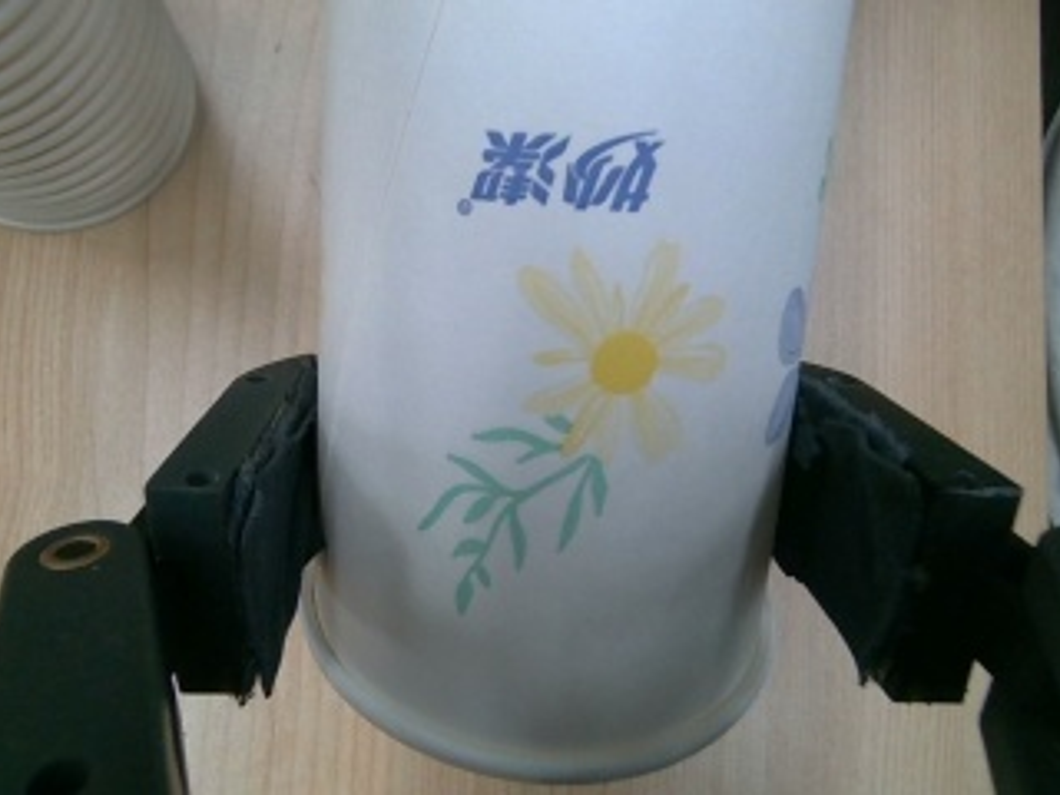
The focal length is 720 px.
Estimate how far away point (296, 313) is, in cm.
18.6
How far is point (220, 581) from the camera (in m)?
0.072
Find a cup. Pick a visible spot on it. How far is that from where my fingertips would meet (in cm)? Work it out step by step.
Where the fingertips would meet: pixel (528, 445), depth ~ 11.4 cm
Cup: pixel (578, 147), depth ~ 6.5 cm
Ahead = object depth - fingertip depth = 6.5 - 11.4 = -4.9 cm
Right of the fingertips ~ 0.0 cm
Down from the fingertips ~ -3.0 cm
Distance = sqrt(ahead**2 + right**2 + down**2) = sqrt((-4.9)**2 + 0.0**2 + (-3.0)**2) = 5.7 cm
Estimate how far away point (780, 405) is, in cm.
8.1
